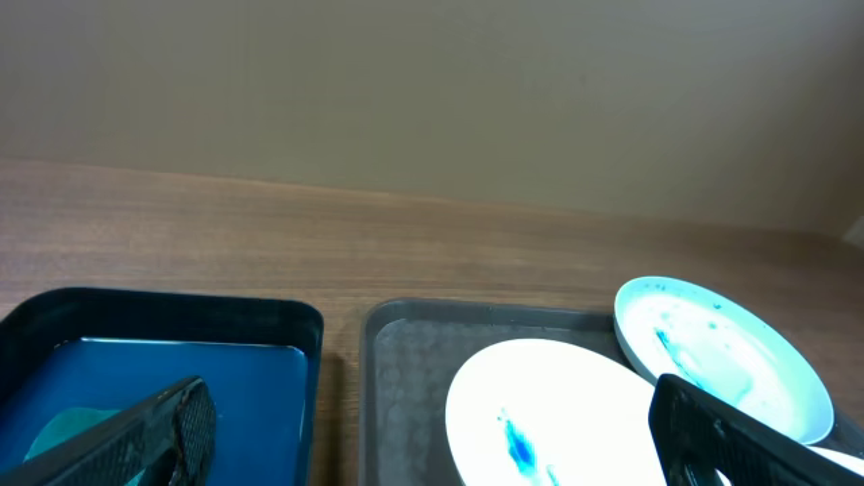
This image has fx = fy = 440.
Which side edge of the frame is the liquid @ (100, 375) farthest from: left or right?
right
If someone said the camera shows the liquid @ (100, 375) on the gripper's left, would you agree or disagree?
agree
